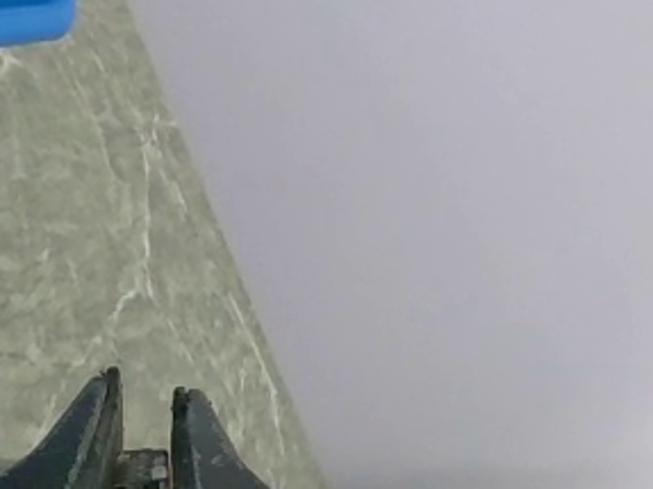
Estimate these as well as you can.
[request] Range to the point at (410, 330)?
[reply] 81.0 centimeters.
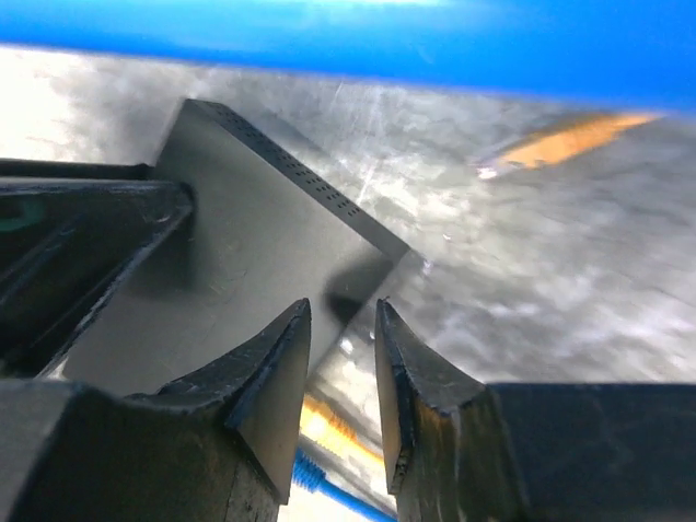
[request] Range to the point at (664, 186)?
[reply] 13.9 centimeters.
